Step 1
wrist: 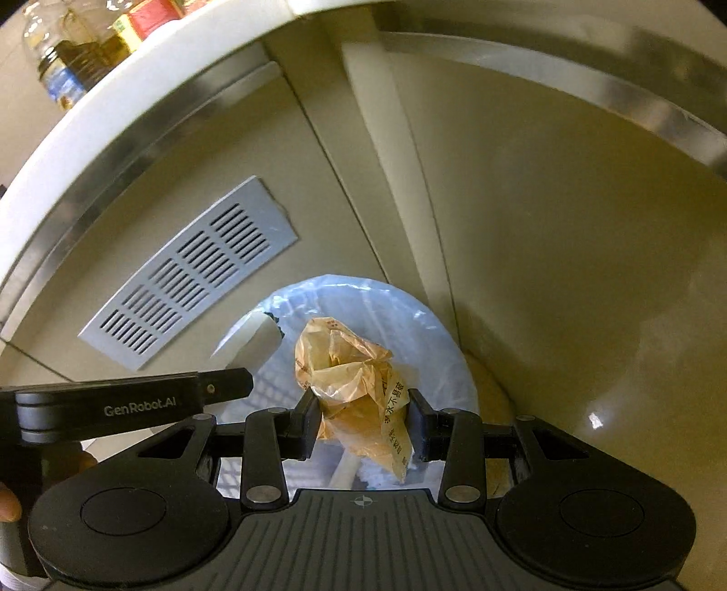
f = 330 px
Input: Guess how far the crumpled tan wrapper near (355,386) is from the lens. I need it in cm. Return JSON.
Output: {"answer_cm": 12.4}
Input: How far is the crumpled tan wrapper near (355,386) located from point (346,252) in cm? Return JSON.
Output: {"answer_cm": 24.9}
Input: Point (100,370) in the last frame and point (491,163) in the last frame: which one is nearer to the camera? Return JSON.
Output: {"answer": "point (491,163) in the last frame"}
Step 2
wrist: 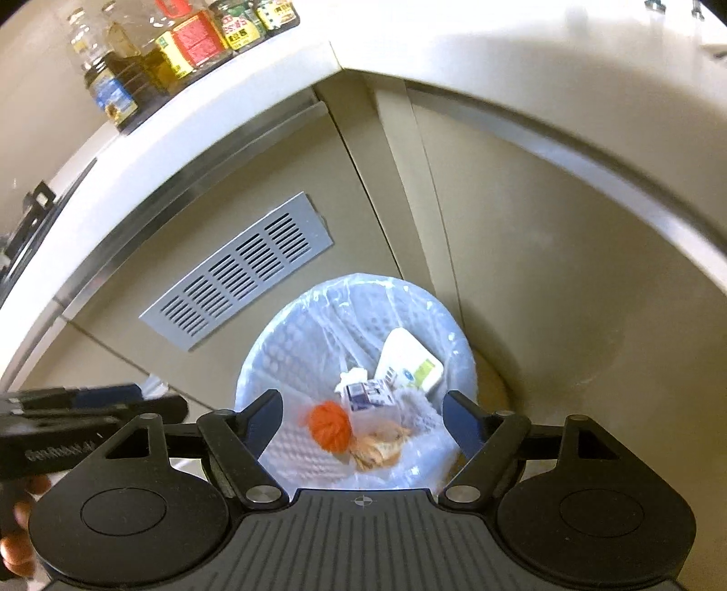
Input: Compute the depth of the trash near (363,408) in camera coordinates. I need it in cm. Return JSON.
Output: {"answer_cm": 39.1}
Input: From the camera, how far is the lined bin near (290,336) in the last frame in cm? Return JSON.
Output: {"answer_cm": 39.9}
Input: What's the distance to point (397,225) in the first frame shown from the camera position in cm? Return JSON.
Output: {"answer_cm": 36.5}
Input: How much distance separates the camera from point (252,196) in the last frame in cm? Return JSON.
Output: {"answer_cm": 30.3}
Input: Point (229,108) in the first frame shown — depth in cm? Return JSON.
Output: {"answer_cm": 20.0}
